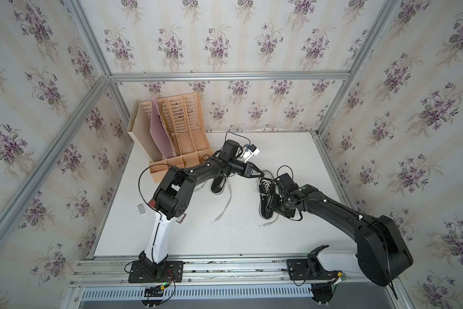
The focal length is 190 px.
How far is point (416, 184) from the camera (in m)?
0.69
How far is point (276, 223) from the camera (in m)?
0.87
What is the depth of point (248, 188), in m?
0.97
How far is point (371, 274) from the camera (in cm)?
44.2
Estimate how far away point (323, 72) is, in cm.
97.8
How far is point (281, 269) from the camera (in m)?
0.76
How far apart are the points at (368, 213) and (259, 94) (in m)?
0.79
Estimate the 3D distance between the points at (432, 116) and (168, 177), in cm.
87.3
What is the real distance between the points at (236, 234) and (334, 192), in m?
0.55
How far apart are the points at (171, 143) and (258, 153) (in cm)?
42.0
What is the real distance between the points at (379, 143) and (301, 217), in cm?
50.5
